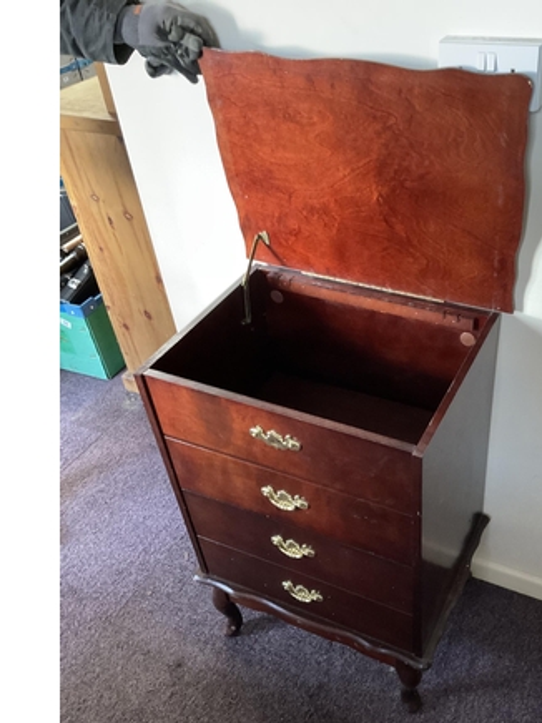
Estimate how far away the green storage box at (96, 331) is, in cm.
212.5
